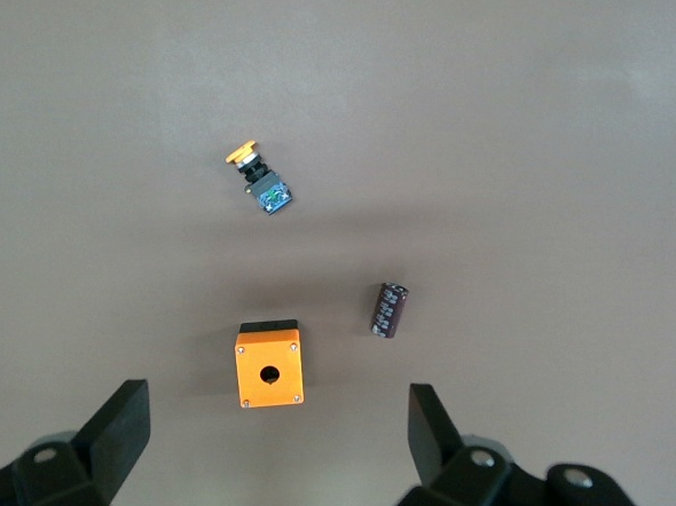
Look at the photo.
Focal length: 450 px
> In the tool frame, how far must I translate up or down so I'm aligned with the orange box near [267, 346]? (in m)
In the tool frame, the vertical correction needed to align with the orange box near [267, 346] is 0.105 metres down.
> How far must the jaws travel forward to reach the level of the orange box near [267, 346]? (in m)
That'd be 0.323 metres.
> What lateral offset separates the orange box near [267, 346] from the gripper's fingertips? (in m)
Roughly 0.036 metres left for the orange box near [267, 346].
